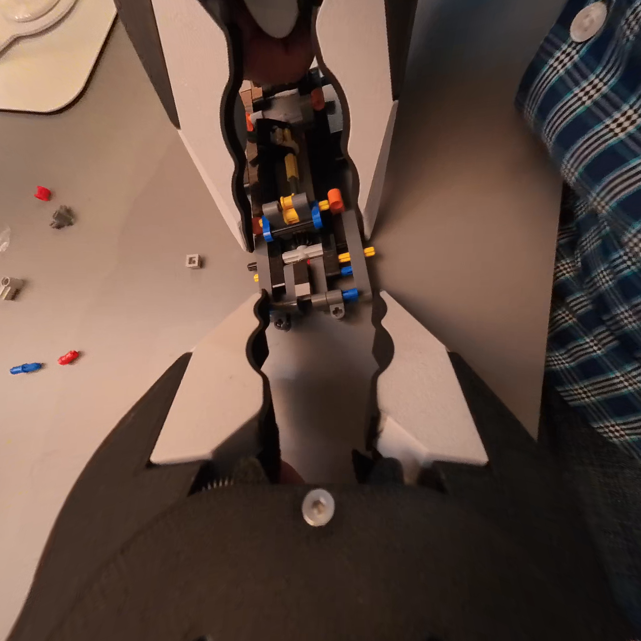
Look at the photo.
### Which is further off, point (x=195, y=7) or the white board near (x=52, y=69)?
That's the white board near (x=52, y=69).

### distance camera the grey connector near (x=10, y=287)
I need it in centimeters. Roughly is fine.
Approximately 18 cm.

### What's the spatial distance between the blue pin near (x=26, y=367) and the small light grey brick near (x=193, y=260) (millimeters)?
125 mm or so.

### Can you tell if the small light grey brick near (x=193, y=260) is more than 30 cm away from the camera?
No

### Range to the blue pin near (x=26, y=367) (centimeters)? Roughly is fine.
Depth: 17 cm.

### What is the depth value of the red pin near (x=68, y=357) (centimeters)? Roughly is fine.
Depth: 17 cm.

